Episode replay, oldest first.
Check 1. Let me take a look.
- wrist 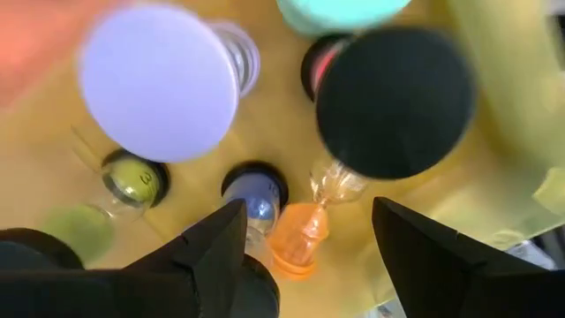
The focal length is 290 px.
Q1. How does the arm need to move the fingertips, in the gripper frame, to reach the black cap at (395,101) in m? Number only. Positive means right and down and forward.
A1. [0.02, -0.04, -0.02]

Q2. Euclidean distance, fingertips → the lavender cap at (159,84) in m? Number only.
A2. 0.07

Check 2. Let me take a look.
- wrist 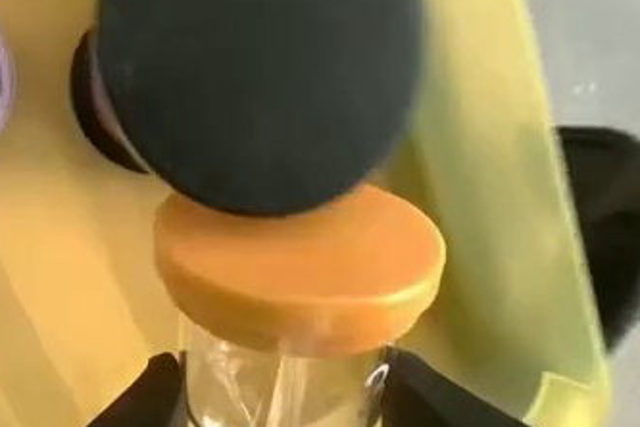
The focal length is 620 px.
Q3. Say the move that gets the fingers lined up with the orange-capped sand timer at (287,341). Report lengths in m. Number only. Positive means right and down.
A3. [0.00, -0.02]

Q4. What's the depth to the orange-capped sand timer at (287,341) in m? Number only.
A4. 0.08

